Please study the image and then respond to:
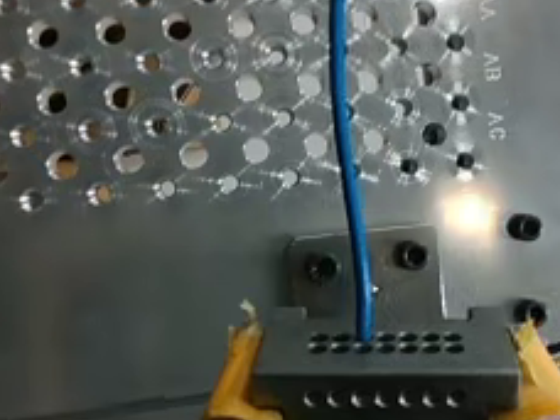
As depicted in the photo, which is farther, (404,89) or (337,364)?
(404,89)

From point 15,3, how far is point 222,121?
0.069 m

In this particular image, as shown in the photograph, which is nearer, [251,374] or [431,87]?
[251,374]

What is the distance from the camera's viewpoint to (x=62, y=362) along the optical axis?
244mm

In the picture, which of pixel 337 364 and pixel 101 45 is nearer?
pixel 337 364

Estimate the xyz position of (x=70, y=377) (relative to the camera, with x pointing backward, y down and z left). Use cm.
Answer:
(-24.5, 5.4, 6.6)

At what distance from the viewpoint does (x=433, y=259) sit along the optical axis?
0.802ft

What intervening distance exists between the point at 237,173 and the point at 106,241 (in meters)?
0.046

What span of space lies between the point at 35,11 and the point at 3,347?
0.104m

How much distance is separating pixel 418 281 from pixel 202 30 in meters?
0.107

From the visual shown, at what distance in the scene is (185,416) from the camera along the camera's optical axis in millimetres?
247

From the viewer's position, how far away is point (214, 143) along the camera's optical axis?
0.244 metres

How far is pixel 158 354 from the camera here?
0.806 feet

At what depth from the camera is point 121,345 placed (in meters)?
0.245

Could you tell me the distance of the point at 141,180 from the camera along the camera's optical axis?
24.4 centimetres

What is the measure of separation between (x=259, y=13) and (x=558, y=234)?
0.415 ft

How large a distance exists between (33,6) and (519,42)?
0.512ft

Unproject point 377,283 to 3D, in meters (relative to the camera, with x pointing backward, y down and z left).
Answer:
(-0.244, 0.025, -0.032)

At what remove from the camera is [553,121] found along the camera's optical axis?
25.0 cm

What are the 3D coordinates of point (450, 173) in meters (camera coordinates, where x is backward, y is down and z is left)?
(-0.249, -0.013, -0.058)

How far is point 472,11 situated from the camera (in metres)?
0.248
